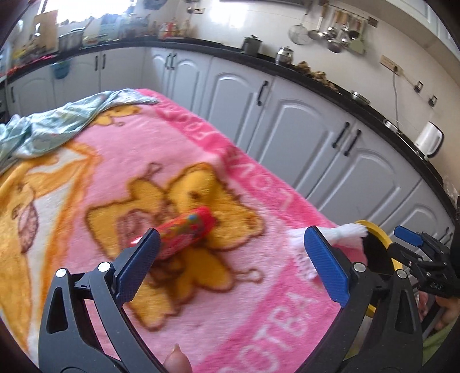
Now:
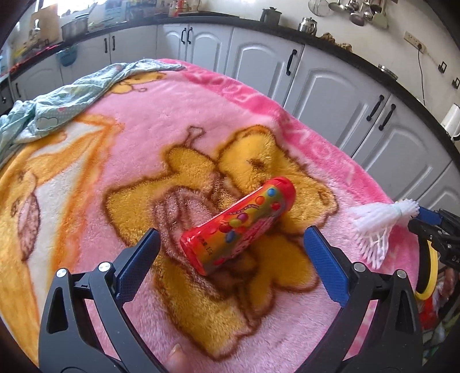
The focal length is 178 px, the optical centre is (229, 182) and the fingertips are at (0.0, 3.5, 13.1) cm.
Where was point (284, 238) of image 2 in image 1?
[206, 250]
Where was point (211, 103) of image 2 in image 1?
[172, 141]
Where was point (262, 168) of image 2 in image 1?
[198, 199]
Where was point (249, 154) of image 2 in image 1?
[190, 187]
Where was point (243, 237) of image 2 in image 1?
[167, 245]
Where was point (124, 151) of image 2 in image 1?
[101, 179]
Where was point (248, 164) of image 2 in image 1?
[188, 195]
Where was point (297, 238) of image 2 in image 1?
[218, 252]
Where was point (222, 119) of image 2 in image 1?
[177, 156]
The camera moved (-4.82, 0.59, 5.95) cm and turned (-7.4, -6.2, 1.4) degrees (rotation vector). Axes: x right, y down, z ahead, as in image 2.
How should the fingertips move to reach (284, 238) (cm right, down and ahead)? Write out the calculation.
In image 1: (206, 250)
Lens distortion: too large to triangulate
Estimated depth ≈ 13.8 cm
Right of the camera ≈ 4.6 cm
Down from the camera ≈ 4.6 cm
Offset = (right, down, depth) - fingertips = (4.6, 4.6, 13.8) - (0.0, 3.5, 13.1) = (4.6, 1.1, 0.7) cm
Between the fingers? maybe
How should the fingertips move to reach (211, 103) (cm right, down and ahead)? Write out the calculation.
In image 1: (172, 141)
Lens distortion: too large to triangulate
Estimated depth ≈ 25.5 cm
Right of the camera ≈ -2.9 cm
Down from the camera ≈ -12.3 cm
Offset = (right, down, depth) - fingertips = (-2.9, -12.3, 25.5) - (0.0, 3.5, 13.1) = (-2.9, -15.8, 12.4) cm
Between the fingers? no
